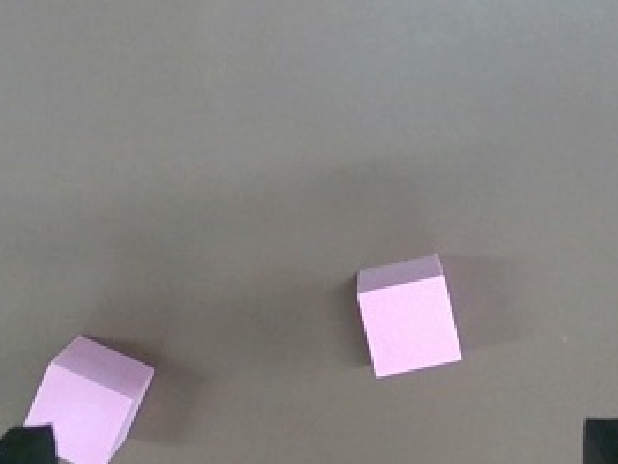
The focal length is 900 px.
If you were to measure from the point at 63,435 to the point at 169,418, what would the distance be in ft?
0.278

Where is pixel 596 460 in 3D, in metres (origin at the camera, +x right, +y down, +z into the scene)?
(0.046, 0.036, 0.145)

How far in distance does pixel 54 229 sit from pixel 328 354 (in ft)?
0.737

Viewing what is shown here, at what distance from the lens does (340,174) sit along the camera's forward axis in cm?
65.8

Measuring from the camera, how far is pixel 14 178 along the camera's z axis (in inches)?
26.84

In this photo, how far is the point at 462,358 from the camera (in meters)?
0.678

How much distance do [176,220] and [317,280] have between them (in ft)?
0.372

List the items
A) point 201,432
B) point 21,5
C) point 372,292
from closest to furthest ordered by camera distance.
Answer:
point 372,292 → point 21,5 → point 201,432

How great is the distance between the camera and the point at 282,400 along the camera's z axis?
697mm

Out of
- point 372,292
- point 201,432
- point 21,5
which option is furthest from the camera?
point 201,432

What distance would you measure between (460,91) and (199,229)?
0.218 meters

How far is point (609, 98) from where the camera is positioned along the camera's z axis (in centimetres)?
62.8

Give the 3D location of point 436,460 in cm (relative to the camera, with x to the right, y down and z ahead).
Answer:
(9.8, 17.1, 69.5)

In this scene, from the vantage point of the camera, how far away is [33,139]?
67.4 cm

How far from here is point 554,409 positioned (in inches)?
26.73

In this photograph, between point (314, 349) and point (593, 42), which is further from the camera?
point (314, 349)

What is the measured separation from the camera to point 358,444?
698 millimetres

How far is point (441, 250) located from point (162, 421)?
0.248 m

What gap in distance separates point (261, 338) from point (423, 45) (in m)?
0.249

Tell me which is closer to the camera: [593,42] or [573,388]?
[593,42]

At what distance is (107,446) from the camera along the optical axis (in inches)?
25.64

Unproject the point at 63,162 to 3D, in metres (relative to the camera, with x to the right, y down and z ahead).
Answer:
(-0.181, -0.053, 0.675)

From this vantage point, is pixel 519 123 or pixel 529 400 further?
pixel 529 400
